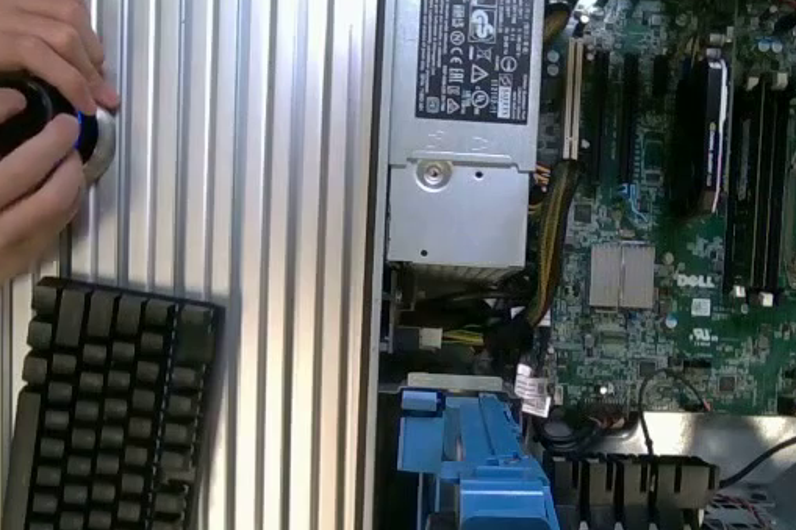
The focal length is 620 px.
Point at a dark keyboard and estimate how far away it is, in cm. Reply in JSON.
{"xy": [96, 477], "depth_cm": 41.4}
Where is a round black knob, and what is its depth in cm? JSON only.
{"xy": [24, 118], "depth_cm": 38.5}
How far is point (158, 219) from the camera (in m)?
0.439
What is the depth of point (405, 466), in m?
0.291
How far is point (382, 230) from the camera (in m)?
0.274
